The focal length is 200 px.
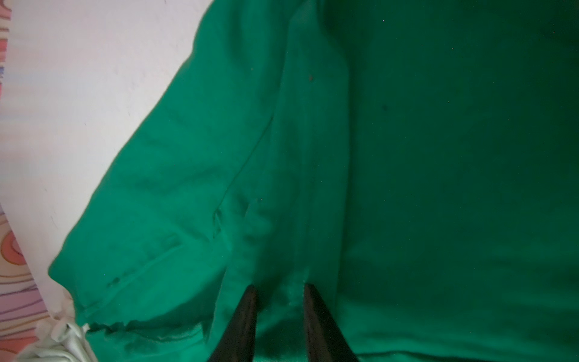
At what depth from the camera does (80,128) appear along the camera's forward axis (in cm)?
21.6

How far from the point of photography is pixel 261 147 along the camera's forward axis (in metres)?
0.106

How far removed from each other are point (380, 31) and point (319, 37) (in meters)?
0.022

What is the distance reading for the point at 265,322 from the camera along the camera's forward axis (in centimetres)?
9.6

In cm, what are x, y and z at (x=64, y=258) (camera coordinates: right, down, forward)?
(-31.1, 10.7, 29.5)

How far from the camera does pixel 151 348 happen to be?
0.656ft

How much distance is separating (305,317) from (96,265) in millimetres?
291

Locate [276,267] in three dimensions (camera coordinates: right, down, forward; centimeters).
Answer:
(-0.1, 4.0, 10.1)

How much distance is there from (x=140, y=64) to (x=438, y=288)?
220 mm

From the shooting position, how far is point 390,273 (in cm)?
9.2

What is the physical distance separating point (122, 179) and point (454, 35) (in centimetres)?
22.4

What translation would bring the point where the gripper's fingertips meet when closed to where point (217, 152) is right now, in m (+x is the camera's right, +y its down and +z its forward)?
(-0.035, -0.066, 0.025)

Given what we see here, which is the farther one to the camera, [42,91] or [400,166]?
[42,91]

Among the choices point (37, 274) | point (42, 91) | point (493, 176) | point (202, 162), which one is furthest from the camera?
point (37, 274)

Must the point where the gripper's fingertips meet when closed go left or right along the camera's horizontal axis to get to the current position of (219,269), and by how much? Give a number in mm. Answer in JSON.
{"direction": "left", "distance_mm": 40}

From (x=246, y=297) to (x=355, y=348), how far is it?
6.5cm

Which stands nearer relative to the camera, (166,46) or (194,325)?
(166,46)

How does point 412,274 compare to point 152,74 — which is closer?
point 412,274

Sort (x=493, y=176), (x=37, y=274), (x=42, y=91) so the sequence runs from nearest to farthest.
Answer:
1. (x=493, y=176)
2. (x=42, y=91)
3. (x=37, y=274)

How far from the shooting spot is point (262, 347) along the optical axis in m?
0.093

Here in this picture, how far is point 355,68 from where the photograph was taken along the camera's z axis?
0.270 feet

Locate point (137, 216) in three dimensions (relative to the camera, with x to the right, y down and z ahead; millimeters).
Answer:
(-123, 30, 177)

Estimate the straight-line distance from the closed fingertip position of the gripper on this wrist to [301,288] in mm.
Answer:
12

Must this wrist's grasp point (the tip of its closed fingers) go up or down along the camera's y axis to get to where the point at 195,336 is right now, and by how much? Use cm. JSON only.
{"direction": "down", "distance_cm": 7.1}

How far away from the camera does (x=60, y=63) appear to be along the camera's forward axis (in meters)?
0.208

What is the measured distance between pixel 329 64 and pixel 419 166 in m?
0.053

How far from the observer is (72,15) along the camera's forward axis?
0.180m
